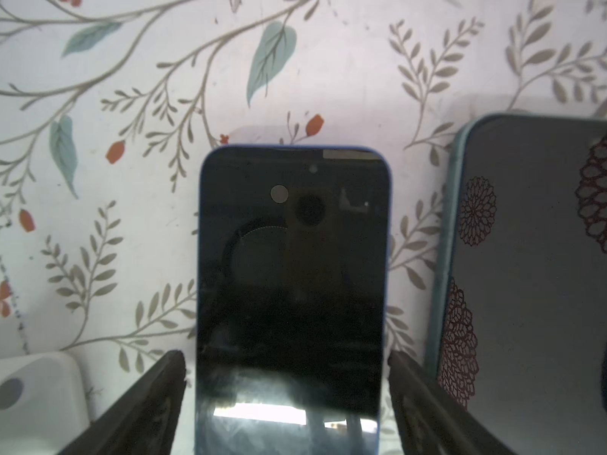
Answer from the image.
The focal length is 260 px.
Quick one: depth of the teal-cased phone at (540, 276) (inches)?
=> 3.8in
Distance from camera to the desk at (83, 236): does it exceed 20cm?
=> no
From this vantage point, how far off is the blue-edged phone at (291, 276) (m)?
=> 0.097m
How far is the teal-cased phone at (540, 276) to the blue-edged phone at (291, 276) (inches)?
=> 3.5in
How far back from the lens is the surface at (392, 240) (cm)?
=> 10.4cm
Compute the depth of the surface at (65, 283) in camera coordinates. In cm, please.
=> 10.5cm
